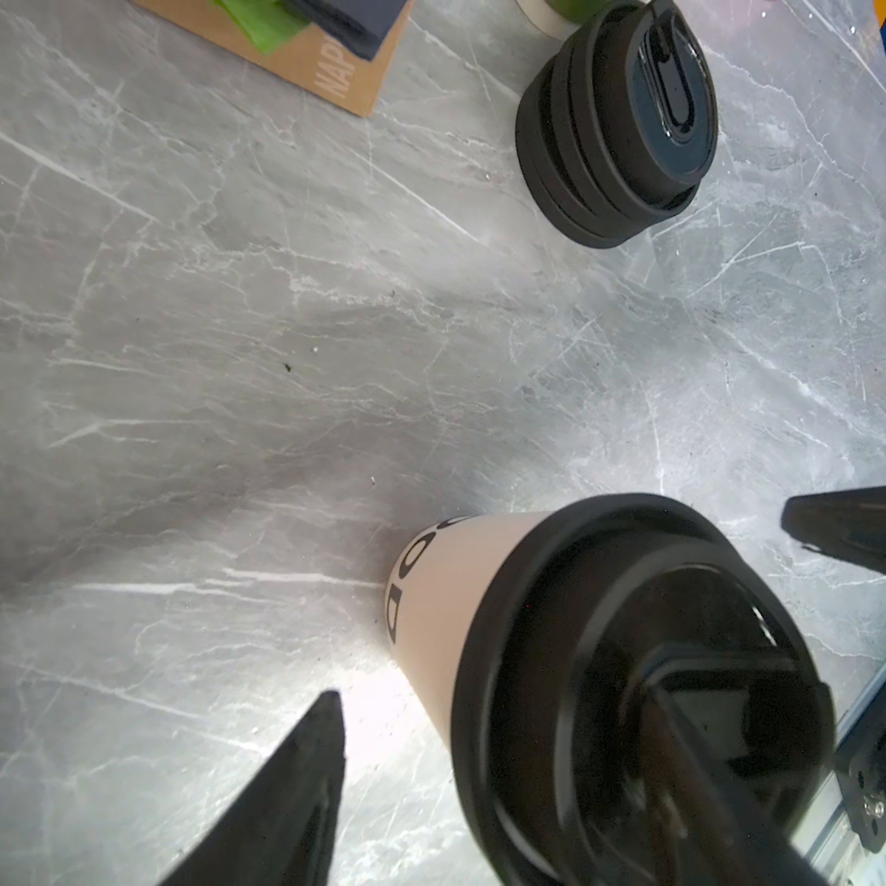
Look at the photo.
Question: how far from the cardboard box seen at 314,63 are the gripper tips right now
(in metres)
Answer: 0.209 m

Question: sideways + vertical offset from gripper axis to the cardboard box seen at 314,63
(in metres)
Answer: 0.062 m left; 0.119 m up

